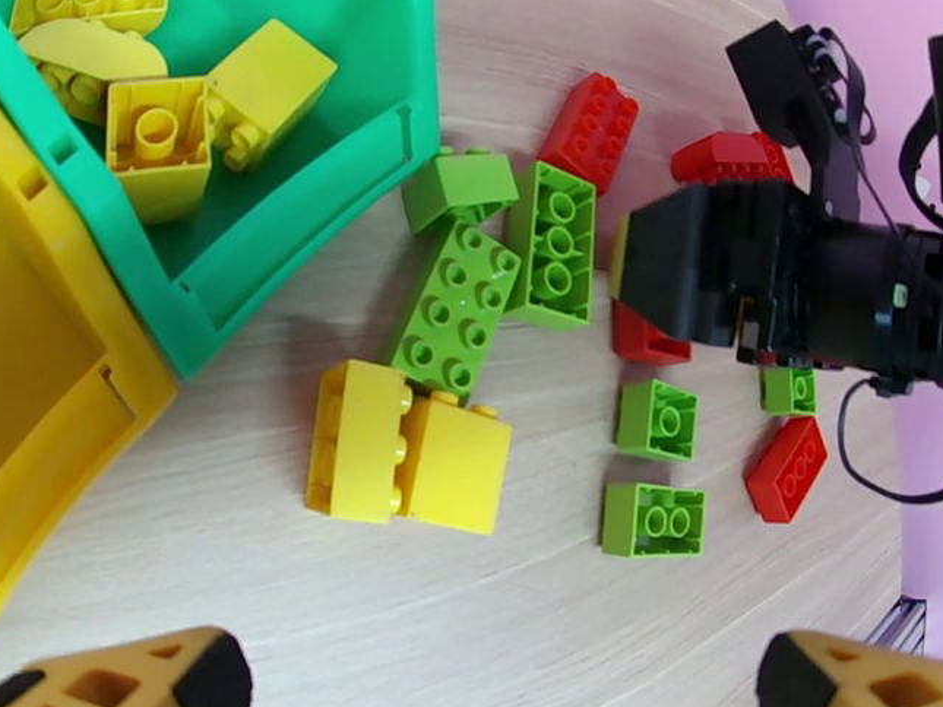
In the picture, does the path from the red lego @ (589, 135) to the yellow brick @ (357, 444) go down or up? down
would sliding the yellow brick @ (357, 444) to the right take it further from the gripper? Reply YES or NO. NO
If the robot picked up the red lego @ (589, 135), would it need to carry it left or right to reach the yellow brick @ (357, 444)? left
How does the red lego @ (589, 135) compare with the yellow bin @ (37, 376) in distance from the camera? Answer farther or closer. farther
In camera depth, does carrying the red lego @ (589, 135) to the yellow brick @ (357, 444) take it farther from the lens or closer to the lens? closer
Which direction, right or left, would a robot push the red lego @ (589, 135) to get it to the yellow bin @ (37, 376)? left
On the screen, to get to the yellow bin @ (37, 376), which vertical direction does the red lego @ (589, 135) need to take? down
